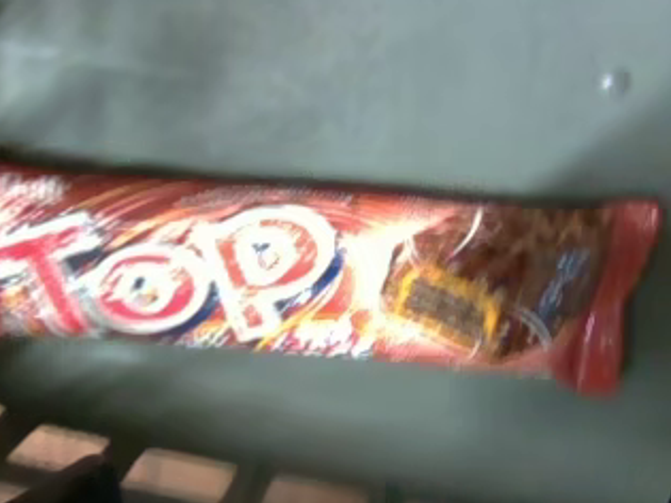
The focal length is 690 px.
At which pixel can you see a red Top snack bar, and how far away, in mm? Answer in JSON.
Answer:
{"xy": [312, 284], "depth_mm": 169}

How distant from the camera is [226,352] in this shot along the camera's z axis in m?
0.198

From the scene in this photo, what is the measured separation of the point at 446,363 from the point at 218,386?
6.8 cm

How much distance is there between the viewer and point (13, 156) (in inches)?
7.60

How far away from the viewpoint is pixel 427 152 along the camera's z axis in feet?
0.569

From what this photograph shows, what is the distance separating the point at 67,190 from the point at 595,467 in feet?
0.512

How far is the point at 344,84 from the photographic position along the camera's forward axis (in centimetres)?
17.2

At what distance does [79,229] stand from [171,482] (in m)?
0.069

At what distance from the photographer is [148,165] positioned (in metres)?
0.188

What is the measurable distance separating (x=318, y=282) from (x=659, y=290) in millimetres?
87

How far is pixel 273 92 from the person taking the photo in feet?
0.578

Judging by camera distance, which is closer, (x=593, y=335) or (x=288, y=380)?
(x=593, y=335)

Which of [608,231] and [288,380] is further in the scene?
[288,380]

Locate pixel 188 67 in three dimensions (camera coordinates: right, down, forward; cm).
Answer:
(-3.7, -4.7, 17.8)

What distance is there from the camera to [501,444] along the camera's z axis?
0.186m

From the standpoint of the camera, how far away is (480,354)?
0.551ft

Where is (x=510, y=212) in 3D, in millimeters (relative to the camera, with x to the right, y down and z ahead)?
(42, -9, 164)
